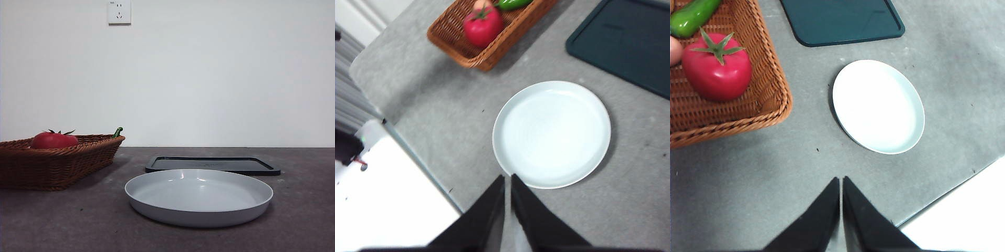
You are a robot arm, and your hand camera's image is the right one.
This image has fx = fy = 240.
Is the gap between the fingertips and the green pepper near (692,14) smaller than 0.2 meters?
nope
